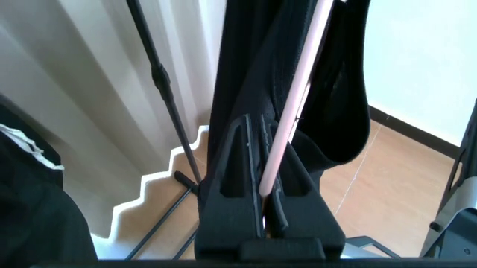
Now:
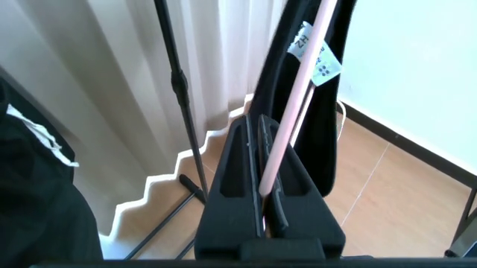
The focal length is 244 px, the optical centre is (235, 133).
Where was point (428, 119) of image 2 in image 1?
[416, 98]
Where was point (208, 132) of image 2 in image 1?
[200, 128]
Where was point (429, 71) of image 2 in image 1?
[414, 49]
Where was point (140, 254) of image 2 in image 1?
[140, 253]
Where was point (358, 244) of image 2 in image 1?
[355, 225]
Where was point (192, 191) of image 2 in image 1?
[188, 187]
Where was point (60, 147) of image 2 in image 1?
[42, 150]
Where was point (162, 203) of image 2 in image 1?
[159, 201]
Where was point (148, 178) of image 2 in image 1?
[143, 177]
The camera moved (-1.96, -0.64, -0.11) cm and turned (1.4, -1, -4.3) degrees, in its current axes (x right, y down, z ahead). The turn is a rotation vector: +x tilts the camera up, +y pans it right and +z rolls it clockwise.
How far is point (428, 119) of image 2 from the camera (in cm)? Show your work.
Same point in image 1: (416, 98)
Lens distortion: small
Without the rotation = (416, 98) rotated by (-1.4, 1, 4.3) degrees = (424, 118)
Disparity in x = 424 - 428 = -4 px, too small to triangulate
Estimated depth: about 115.5 cm
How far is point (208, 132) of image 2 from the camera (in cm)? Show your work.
Same point in image 1: (200, 128)
Lens distortion: small
Without the rotation = (200, 128) rotated by (-1.4, 1, 4.3) degrees = (205, 132)
Disparity in x = 205 - 208 = -3 px, too small to triangulate
Estimated depth: about 129.0 cm
